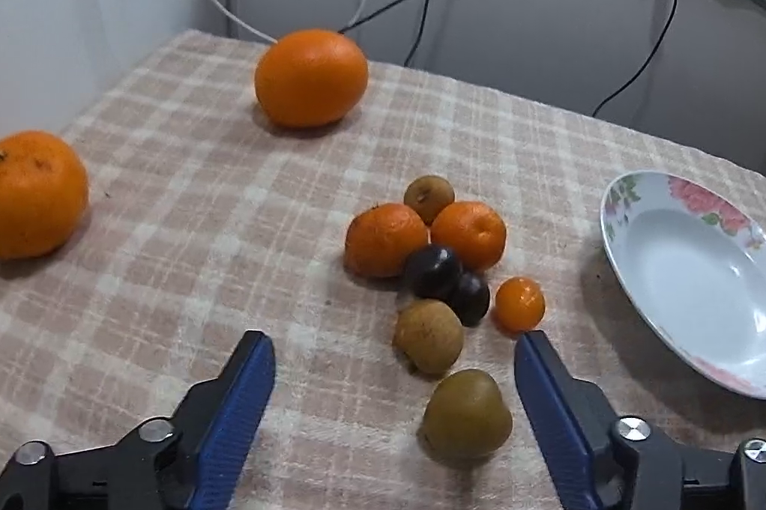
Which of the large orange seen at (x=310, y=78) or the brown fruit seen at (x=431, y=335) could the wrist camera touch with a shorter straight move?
the brown fruit
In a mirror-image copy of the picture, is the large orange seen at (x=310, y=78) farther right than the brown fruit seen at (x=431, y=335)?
yes
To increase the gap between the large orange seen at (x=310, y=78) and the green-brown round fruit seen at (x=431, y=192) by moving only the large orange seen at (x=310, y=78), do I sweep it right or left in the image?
left
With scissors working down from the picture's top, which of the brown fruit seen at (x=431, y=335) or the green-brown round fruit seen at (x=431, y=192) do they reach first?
the green-brown round fruit
